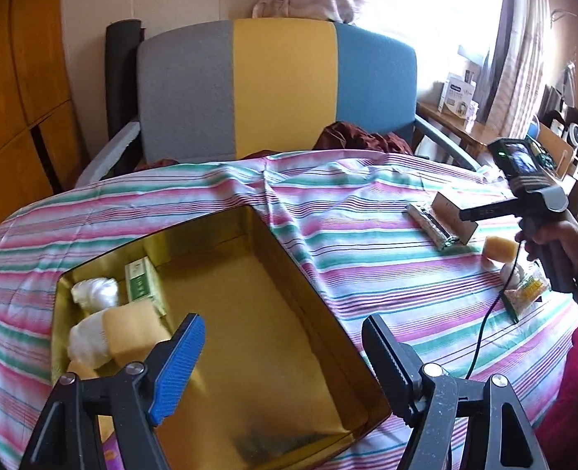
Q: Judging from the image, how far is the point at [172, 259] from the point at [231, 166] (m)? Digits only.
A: 0.224
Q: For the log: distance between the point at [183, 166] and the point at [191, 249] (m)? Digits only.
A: 0.219
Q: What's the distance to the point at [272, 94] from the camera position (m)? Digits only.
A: 0.816
